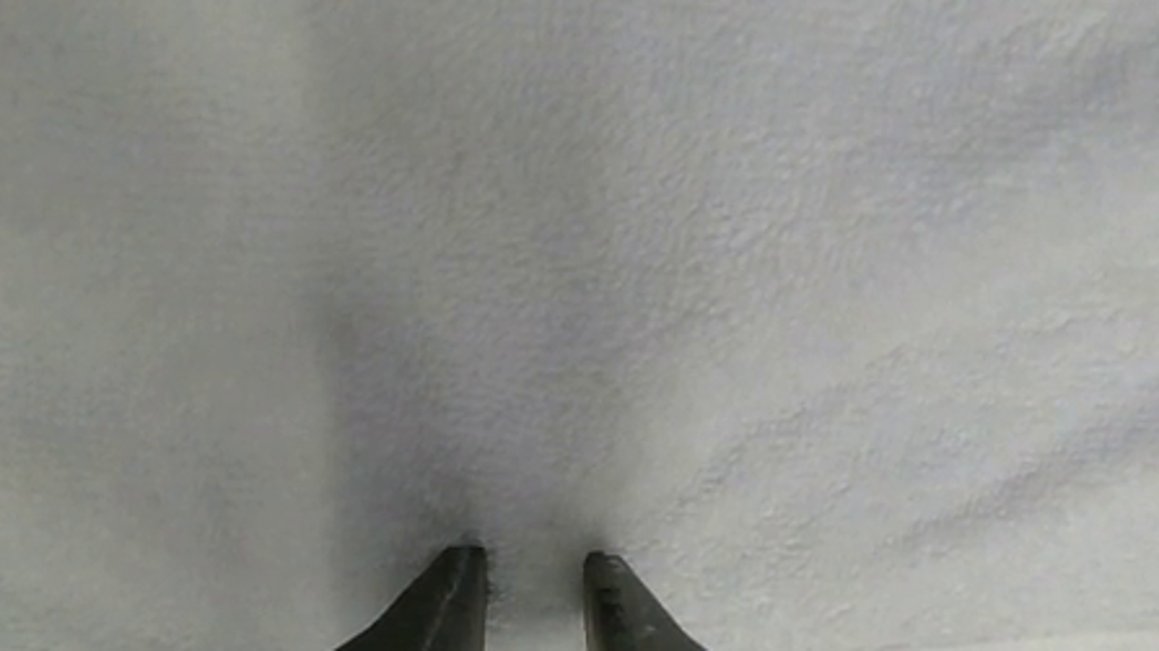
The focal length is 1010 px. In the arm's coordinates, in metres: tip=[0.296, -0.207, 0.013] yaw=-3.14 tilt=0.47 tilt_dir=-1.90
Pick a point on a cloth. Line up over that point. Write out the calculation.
Cloth: at (538, 185)
Where the gripper would land: (523, 569)
Error right in the picture ≈ 0.000 m
Error up in the picture ≈ 0.057 m
Picture right, in the arm's axes = (cos(yaw), sin(yaw)) = (cos(-3.14), sin(-3.14)) = (-1.000, -0.002)
Picture up, in the arm's axes = (-sin(yaw), cos(yaw)) = (0.002, -1.000)
Move = error right · picture right + error up · picture up = 0.000 · (-1.000, -0.002) + 0.057 · (0.002, -1.000) = (0.000, -0.057) m
Goal = tip + move = (0.296, -0.207) + (0.000, -0.057) = (0.296, -0.264) m
Length of the move = √(0.000² + (-0.057)²) = 0.057 m
Lined up before moving (within 0.02 m)? 0.057 ≥ 0.02, so no
